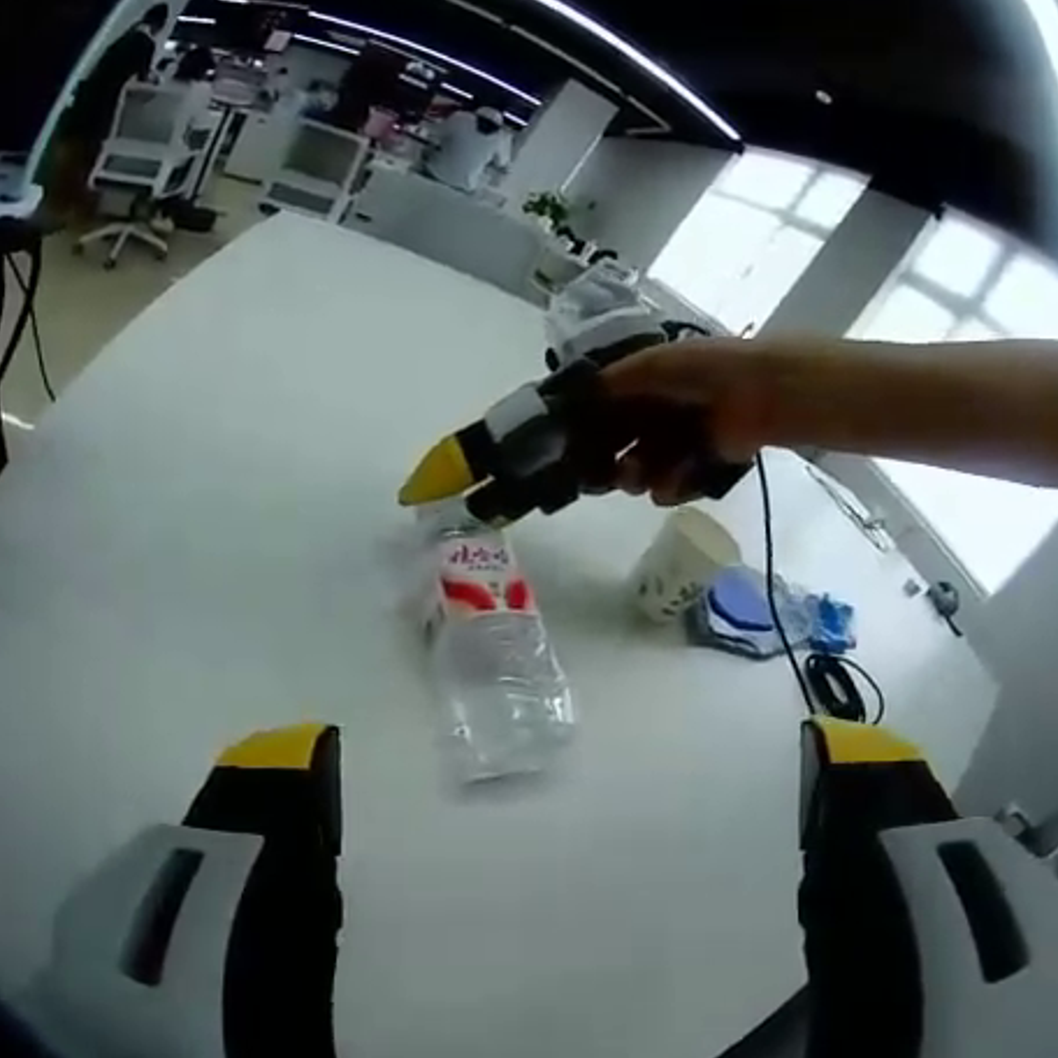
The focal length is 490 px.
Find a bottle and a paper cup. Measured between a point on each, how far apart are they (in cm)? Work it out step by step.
Bottle: at (497, 671), depth: about 21.6 cm
Paper cup: at (692, 548), depth: about 34.2 cm
Gap in the image plane: about 13.0 cm
Depth gap = 34.2 - 21.6 = 12.6 cm
Total distance = sqrt(gap in the image plane^2 + depth gap^2) = sqrt(13.0^2 + 12.6^2) = 18.1 cm
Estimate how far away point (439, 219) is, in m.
0.950
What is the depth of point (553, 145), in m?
4.567
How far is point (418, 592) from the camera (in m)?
0.275
